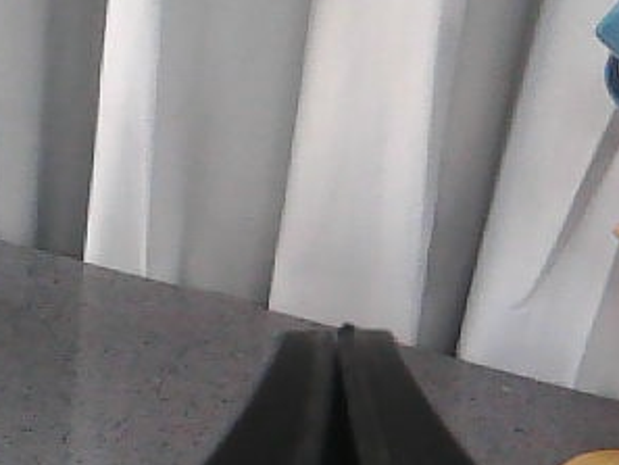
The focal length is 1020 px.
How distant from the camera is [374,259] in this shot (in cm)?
67.4

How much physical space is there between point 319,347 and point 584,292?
54.6cm

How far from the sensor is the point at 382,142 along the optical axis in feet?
2.093

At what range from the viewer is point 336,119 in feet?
2.122

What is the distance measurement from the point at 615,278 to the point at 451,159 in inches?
4.88

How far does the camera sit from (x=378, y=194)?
2.143 feet

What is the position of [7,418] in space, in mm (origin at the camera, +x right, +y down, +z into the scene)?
(-163, 99, 570)

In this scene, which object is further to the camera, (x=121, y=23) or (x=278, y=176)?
(x=278, y=176)

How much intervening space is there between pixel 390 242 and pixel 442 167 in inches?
2.34

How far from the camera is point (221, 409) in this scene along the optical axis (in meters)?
0.602

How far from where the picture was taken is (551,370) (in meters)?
0.672

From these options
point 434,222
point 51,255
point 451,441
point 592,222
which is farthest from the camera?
point 51,255

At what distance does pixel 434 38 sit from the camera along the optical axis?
0.593 m

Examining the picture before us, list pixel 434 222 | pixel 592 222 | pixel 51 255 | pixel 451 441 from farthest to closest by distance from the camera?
1. pixel 51 255
2. pixel 434 222
3. pixel 592 222
4. pixel 451 441

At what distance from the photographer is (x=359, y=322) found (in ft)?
2.291

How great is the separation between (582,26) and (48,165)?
0.385 m

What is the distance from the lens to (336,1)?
0.616 meters

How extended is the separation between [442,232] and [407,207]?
1.51 inches

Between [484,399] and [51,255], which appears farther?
[51,255]

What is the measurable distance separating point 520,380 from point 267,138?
22.8 centimetres

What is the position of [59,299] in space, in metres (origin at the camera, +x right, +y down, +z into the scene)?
(-0.163, 0.043, 0.679)

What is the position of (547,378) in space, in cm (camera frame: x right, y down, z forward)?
(15.5, 9.5, 67.6)
